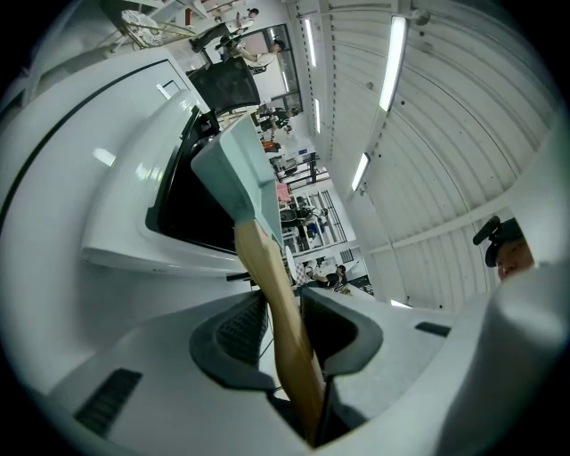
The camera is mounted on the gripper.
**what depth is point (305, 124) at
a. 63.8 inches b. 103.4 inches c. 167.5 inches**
c

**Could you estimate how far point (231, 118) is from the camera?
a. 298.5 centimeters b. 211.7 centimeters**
b

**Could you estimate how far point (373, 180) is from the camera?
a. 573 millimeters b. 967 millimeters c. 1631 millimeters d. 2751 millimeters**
d

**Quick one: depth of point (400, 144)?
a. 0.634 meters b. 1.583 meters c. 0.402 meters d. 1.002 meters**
b

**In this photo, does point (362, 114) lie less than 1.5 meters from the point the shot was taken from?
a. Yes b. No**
b

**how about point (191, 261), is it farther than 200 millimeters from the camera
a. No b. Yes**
a

